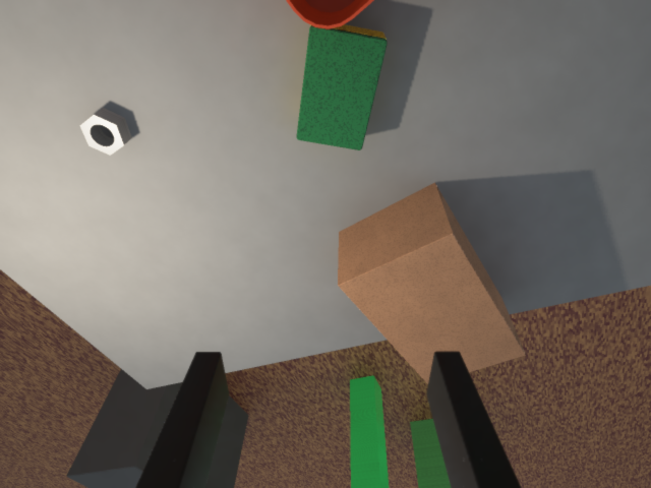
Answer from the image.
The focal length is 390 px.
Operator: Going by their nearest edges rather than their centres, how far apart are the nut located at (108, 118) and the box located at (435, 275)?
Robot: around 26.0cm
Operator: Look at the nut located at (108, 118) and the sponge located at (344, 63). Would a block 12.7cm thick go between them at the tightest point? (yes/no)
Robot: yes
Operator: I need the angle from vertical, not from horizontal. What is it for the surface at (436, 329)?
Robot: around 90 degrees
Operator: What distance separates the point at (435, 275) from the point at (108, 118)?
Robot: around 37.5cm
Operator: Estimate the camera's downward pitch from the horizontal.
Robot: around 51 degrees
